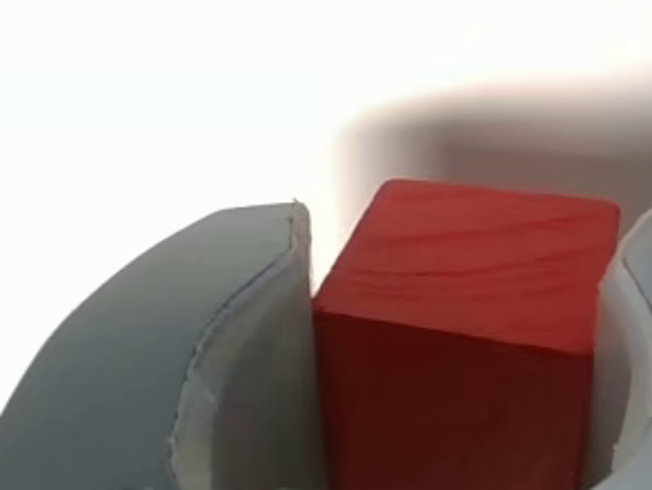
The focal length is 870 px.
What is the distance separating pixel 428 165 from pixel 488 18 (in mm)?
33

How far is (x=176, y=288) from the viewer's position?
0.099 meters

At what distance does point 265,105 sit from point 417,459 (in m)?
0.091

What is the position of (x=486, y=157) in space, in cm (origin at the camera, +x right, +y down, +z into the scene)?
(3.2, -1.7, 17.3)

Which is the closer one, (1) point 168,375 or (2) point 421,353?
(1) point 168,375

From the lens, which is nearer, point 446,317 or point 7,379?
point 446,317

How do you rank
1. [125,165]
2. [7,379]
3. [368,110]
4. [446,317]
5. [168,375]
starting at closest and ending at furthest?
[168,375] → [446,317] → [368,110] → [125,165] → [7,379]

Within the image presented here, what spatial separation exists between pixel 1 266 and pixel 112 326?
0.158 metres

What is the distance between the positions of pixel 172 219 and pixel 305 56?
57 millimetres

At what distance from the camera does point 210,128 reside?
0.191 meters

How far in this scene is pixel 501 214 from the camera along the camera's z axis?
0.411ft

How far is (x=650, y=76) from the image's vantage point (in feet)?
0.508

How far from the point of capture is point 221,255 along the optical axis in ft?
0.343

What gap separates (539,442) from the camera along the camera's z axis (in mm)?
109

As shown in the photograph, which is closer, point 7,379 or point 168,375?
point 168,375

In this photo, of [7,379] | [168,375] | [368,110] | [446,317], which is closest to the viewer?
[168,375]

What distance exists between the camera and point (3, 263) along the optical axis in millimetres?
238

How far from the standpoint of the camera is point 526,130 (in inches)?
6.60

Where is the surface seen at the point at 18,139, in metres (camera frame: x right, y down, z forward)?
(-0.074, -0.026, 0.211)

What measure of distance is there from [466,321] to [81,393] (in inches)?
1.85

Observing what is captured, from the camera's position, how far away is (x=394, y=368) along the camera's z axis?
0.365ft

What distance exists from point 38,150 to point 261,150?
2.33 inches

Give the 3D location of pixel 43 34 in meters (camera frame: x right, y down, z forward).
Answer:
(-0.062, -0.046, 0.191)
